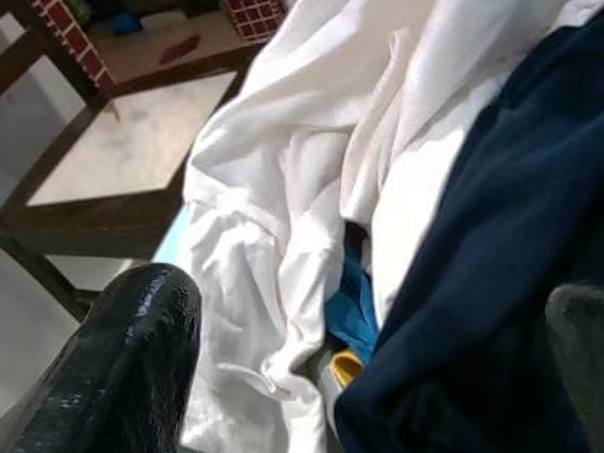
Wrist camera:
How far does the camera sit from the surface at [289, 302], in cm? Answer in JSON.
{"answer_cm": 25.3}
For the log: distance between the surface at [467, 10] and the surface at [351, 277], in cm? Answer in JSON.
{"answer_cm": 11.9}
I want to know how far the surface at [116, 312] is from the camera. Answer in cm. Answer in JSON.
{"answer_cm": 7.9}
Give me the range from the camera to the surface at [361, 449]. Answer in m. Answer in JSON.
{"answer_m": 0.169}
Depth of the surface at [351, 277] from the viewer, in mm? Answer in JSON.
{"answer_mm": 262}
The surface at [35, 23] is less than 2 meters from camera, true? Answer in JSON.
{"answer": true}
